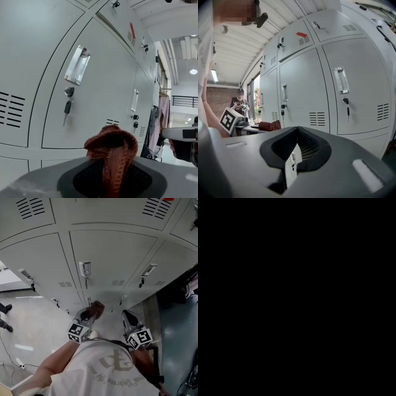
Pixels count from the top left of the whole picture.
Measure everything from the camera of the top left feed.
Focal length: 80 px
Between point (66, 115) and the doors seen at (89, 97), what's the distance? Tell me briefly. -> The distance is about 7.9cm.
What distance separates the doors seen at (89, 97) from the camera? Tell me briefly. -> Around 22.7cm.
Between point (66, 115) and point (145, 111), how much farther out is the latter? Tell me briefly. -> Roughly 26.4cm.
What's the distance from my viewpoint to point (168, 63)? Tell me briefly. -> Looks like 260.9cm.
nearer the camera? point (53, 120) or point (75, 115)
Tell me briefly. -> Point (53, 120) is nearer the lens.
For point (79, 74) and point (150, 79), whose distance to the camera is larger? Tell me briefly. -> Point (150, 79), it's more distant.
